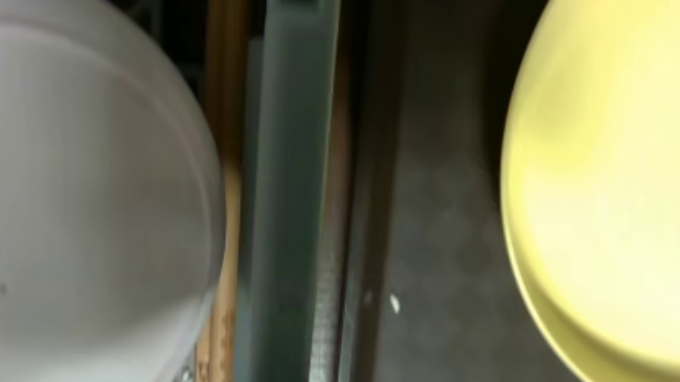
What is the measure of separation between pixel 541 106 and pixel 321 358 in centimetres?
10.7

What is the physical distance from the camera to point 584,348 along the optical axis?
0.599 ft

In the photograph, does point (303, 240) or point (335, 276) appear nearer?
point (303, 240)

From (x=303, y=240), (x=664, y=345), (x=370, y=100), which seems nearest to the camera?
(x=303, y=240)

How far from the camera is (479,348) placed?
0.611 ft

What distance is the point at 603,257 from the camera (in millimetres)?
185

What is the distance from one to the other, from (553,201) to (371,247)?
60 millimetres

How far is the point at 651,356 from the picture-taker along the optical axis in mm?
189

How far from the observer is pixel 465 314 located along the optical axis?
183 millimetres

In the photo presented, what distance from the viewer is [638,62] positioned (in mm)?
173

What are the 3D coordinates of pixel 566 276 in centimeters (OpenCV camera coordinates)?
(7.5, 2.9, 18.4)

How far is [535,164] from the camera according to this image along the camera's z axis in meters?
0.18

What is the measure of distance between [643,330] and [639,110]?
75 millimetres

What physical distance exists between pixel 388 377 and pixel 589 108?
0.357ft

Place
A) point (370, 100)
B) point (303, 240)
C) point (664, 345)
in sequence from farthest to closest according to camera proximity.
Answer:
point (664, 345), point (370, 100), point (303, 240)

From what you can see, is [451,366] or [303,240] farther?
[451,366]

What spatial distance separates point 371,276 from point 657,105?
10.3cm

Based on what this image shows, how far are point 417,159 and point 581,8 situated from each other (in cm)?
6.3

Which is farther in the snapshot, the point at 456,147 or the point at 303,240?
the point at 456,147

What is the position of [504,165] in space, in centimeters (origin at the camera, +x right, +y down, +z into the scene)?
(4.9, -0.7, 17.0)

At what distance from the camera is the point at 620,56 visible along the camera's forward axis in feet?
0.56

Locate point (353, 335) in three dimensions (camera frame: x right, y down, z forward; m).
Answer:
(0.004, 0.050, 0.180)

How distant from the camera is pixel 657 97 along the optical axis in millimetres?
176
